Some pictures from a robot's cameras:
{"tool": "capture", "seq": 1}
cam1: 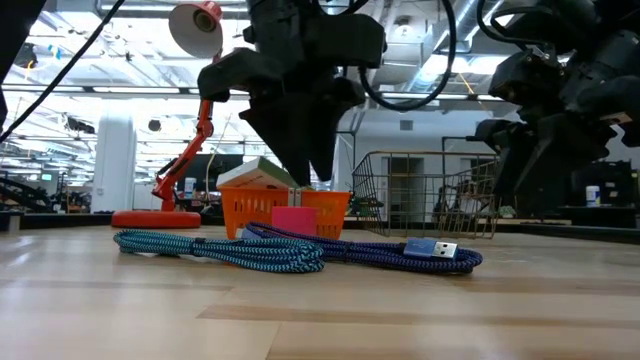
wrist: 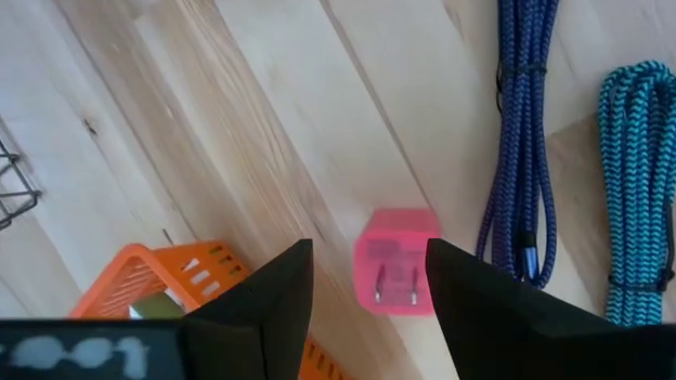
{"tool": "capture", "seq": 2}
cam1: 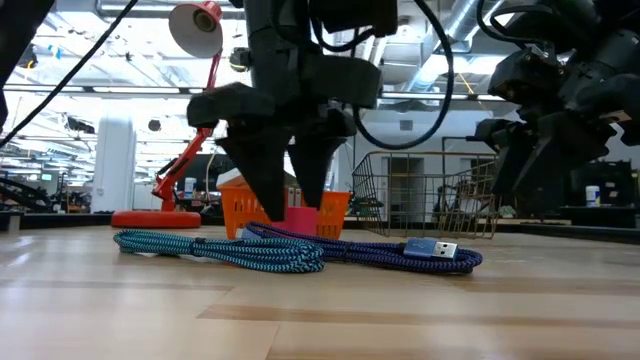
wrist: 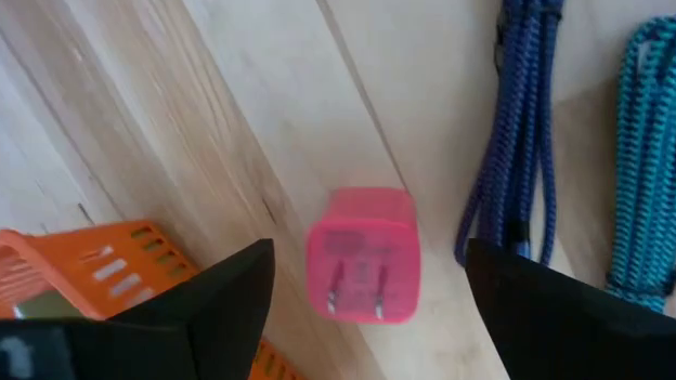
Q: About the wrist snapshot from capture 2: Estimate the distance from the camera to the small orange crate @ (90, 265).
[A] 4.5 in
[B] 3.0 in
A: [A] 4.5 in
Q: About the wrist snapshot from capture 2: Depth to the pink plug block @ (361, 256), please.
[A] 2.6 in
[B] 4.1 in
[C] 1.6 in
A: [B] 4.1 in
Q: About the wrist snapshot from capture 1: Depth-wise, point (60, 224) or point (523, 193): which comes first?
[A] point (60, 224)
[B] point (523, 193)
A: [B] point (523, 193)
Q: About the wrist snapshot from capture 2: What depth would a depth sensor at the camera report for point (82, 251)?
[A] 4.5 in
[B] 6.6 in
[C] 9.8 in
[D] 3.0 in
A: [A] 4.5 in
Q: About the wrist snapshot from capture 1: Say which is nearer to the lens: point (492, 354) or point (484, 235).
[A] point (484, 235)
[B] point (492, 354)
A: [B] point (492, 354)
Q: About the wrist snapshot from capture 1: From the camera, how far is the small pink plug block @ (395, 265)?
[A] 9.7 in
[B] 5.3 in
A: [B] 5.3 in
